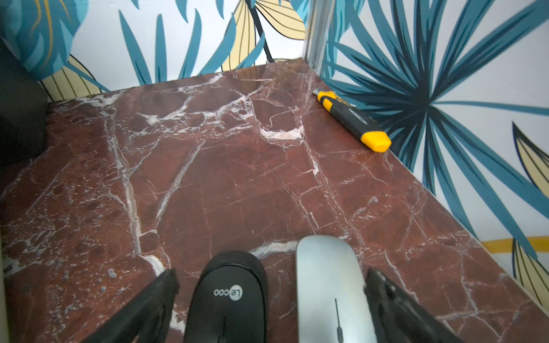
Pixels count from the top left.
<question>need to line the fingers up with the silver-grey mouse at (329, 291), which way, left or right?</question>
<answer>right</answer>
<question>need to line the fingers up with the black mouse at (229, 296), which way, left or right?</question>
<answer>left</answer>
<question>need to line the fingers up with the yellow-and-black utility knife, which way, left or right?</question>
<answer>right</answer>
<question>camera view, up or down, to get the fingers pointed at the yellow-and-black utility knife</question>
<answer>up</answer>
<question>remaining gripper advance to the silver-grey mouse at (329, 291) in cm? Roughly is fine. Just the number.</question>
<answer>3</answer>
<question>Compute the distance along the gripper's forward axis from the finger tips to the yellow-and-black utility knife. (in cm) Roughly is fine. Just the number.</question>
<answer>22</answer>
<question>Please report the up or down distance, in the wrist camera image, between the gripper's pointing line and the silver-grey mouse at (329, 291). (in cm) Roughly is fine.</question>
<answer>6 down</answer>
